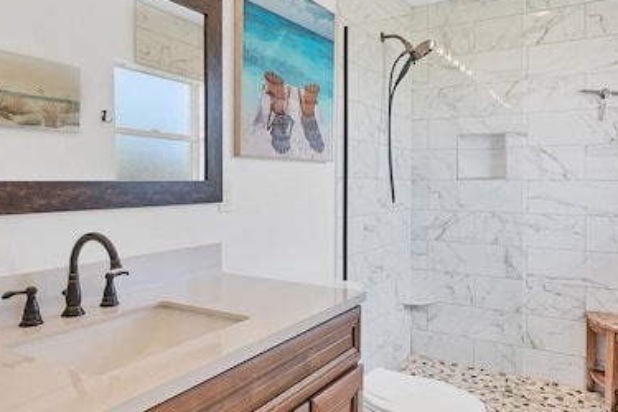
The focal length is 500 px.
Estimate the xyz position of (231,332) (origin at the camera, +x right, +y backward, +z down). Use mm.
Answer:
(-165, -1059, 264)

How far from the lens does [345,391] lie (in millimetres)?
1351

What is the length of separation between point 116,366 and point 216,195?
2.26 feet

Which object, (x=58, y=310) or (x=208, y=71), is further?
(x=208, y=71)

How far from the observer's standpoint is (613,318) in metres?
2.92

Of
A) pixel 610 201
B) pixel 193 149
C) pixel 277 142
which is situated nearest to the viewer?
pixel 193 149

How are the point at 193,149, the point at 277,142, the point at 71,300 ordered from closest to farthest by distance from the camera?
the point at 71,300, the point at 193,149, the point at 277,142

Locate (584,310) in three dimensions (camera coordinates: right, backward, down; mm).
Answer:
(1658, -3091, 627)

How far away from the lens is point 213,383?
909 mm

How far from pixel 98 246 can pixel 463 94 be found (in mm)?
2746

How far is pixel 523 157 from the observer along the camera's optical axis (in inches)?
127

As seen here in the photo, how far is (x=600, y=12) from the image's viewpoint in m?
2.97

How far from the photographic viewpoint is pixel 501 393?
10.0 ft

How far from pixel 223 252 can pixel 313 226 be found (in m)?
0.65

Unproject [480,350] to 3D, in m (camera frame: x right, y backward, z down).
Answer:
(1.14, -3.40, 0.95)

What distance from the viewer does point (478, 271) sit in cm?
339

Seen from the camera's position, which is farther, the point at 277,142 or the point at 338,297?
the point at 277,142

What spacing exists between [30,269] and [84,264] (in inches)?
5.6

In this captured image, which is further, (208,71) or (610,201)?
(610,201)

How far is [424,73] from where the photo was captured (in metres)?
3.51

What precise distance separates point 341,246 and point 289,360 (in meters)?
1.46

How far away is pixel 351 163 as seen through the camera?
8.79 ft

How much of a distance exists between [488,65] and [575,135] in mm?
708
